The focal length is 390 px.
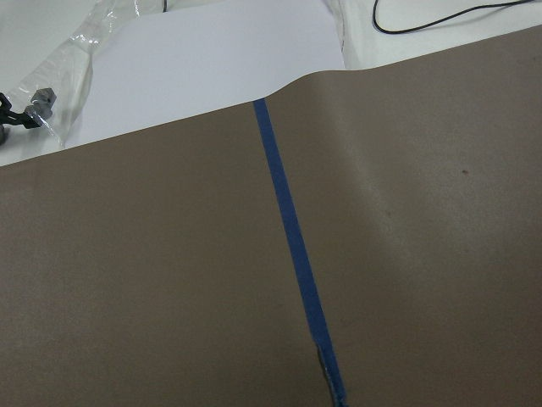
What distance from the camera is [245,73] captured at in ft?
1.604

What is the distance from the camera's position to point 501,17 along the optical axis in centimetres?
49.4

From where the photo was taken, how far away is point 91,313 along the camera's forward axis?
25.6 centimetres

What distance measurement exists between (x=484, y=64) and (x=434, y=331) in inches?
8.60

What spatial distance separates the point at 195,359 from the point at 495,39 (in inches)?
13.17

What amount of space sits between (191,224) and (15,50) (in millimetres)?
542

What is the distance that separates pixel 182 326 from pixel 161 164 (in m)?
0.131

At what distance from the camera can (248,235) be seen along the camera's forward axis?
265mm

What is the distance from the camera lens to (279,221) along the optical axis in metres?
0.267

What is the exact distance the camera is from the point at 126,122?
481mm

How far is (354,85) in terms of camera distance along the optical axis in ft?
1.050

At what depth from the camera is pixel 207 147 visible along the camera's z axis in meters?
0.312

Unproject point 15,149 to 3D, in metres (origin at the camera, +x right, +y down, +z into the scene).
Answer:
(-0.325, -0.071, 0.499)

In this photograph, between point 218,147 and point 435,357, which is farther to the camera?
point 218,147

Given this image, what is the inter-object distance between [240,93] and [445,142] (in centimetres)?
26.8

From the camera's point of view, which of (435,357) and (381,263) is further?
(381,263)

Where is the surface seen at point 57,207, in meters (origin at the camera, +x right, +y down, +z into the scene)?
(-0.166, 0.001, 0.306)

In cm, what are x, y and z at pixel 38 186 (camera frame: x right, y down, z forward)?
(-18.9, -1.5, 32.0)

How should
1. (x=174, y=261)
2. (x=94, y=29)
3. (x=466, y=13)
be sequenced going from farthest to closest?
1. (x=94, y=29)
2. (x=466, y=13)
3. (x=174, y=261)

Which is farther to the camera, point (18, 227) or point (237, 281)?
point (18, 227)

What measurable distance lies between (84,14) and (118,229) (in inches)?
20.00

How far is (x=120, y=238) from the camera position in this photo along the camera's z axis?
0.281 meters

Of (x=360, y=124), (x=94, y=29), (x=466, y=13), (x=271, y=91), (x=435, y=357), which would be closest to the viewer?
(x=435, y=357)
